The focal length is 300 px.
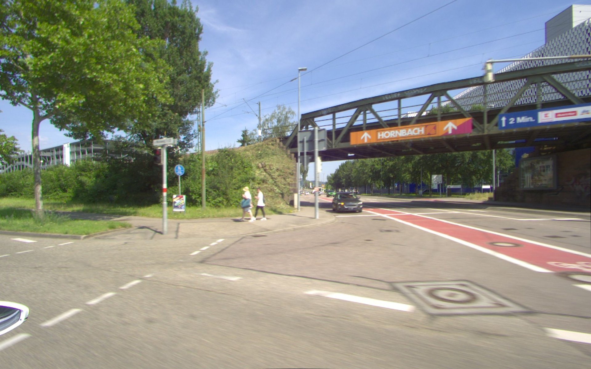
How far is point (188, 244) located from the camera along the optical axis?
8.85 meters

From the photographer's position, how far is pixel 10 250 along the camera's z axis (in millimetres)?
7916

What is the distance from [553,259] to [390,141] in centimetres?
1851

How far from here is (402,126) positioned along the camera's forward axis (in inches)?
922

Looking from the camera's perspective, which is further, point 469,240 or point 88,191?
point 88,191

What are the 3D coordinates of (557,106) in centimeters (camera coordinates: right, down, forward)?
(1650, -506, 1904)

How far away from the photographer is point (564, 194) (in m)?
24.5

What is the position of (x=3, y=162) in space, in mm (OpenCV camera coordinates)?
(-26068, -2343, 26951)

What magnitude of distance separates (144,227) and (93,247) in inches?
155

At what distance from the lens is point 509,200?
30548mm

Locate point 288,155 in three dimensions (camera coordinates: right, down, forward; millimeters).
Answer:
(-665, -3177, 28907)

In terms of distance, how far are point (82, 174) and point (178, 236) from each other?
35.4 meters

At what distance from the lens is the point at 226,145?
26.2m

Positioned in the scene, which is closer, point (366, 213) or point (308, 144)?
point (308, 144)

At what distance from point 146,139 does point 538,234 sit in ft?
92.6

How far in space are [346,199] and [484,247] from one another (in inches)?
545

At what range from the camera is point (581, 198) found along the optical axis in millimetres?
23040

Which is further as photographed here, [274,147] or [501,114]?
[274,147]

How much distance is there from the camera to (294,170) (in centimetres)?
2666

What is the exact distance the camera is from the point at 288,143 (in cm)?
2992

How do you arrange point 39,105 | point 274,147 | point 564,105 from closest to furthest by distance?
point 39,105 → point 564,105 → point 274,147

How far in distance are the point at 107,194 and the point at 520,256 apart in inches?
1399

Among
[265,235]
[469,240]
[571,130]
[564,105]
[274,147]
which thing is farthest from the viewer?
[274,147]
